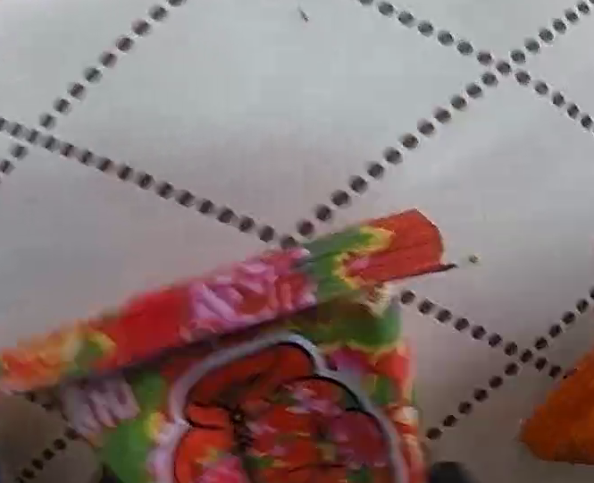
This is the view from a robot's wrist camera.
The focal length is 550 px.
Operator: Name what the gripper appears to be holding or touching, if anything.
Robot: apparently the red floral-patterned item
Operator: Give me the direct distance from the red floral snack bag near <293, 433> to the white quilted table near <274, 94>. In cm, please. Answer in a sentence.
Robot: In the real scene, the red floral snack bag near <293, 433> and the white quilted table near <274, 94> are separated by 6.7 centimeters, point to point.
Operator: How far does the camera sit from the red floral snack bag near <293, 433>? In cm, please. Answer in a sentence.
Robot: Looking through the camera, the red floral snack bag near <293, 433> is about 9.0 centimeters away.
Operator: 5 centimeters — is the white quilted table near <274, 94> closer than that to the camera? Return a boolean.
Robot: false
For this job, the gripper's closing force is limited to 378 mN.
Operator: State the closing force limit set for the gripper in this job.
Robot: The gripper's closing force is limited to 378 mN.
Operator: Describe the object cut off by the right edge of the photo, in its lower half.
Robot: an orange object, only partly visible
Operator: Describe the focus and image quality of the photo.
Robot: soft and somewhat blurry
